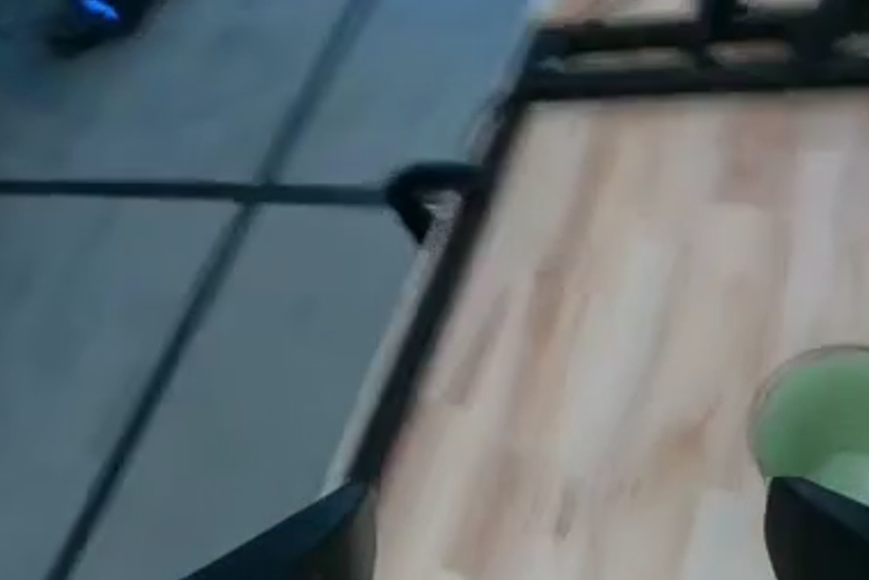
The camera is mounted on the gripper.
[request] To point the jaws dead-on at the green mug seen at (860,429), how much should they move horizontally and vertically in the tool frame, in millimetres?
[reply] It's 156 mm to the right and 81 mm down.
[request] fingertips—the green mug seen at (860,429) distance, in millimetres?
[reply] It's 279 mm.
